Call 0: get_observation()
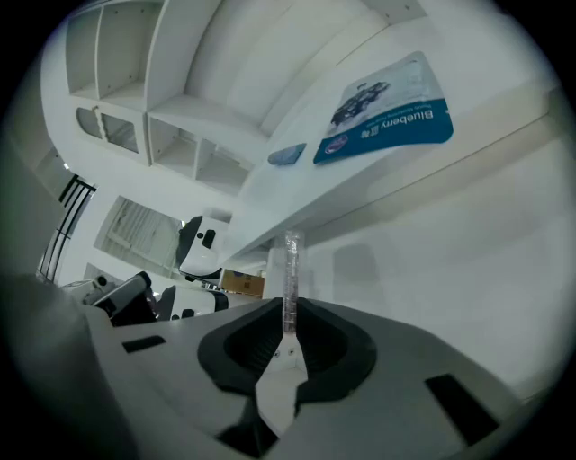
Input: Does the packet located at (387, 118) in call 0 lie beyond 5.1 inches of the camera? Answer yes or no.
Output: No
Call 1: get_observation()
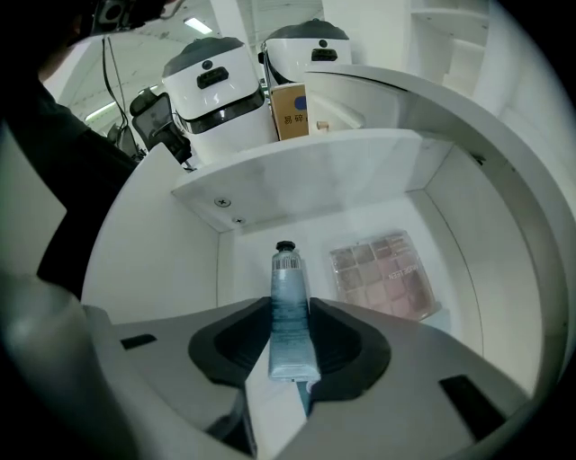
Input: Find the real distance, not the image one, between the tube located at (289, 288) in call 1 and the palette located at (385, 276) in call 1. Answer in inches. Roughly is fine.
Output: 4
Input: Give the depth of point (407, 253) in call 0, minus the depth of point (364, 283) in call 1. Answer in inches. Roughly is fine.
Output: 1
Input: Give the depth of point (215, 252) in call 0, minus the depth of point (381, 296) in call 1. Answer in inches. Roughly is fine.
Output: 37
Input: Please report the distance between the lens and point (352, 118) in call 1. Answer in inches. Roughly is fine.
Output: 7
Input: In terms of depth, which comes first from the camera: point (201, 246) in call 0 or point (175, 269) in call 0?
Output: point (201, 246) in call 0
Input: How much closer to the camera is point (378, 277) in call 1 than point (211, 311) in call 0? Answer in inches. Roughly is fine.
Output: 27
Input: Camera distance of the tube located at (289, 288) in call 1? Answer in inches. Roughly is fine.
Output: 4
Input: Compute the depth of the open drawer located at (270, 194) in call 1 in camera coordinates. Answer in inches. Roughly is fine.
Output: 5
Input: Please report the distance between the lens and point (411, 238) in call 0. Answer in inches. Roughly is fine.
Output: 5
